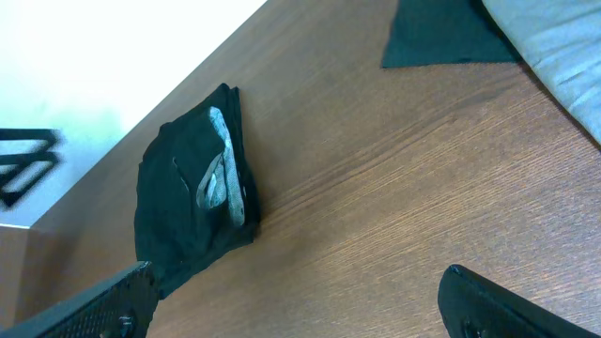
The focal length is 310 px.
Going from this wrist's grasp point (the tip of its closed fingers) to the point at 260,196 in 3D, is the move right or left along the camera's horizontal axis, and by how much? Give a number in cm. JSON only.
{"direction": "left", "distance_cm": 5.5}

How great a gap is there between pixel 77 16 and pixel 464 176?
647mm

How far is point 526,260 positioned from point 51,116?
2.824 ft

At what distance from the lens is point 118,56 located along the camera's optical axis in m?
0.598

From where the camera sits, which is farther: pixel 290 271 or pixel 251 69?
pixel 251 69

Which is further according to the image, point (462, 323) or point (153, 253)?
point (153, 253)

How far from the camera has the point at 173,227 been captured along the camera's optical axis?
53.5 cm

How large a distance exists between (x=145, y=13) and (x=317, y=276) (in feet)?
1.774

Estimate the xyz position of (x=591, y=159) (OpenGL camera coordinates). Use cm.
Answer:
(24.8, 0.7, -25.6)

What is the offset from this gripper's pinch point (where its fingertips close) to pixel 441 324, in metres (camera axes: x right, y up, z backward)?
(0.134, -0.110, -0.185)

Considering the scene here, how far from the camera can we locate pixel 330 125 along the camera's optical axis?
16.46 inches

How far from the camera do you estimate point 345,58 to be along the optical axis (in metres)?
0.438

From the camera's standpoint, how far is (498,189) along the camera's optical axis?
0.940 feet

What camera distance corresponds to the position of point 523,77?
0.302 m

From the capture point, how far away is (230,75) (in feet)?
1.912

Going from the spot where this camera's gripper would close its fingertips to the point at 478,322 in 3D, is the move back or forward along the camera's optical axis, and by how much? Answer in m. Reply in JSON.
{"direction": "back", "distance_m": 0.018}

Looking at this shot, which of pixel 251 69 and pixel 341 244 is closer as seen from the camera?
pixel 341 244

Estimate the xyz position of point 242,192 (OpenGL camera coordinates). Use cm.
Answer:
(-8.0, -3.5, -44.6)

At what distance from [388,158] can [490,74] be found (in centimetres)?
13.7

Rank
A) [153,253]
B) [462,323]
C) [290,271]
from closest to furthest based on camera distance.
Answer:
[462,323]
[290,271]
[153,253]

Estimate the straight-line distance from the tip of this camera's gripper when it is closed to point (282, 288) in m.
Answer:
0.314

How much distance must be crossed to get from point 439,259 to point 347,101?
0.225 metres

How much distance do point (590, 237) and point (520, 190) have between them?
0.058 m

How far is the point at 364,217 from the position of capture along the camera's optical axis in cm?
35.2

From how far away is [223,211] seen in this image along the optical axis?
0.466 m

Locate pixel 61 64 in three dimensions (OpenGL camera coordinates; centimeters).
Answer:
(-45.1, 19.8, -57.6)

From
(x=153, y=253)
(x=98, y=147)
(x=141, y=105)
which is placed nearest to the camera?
(x=153, y=253)
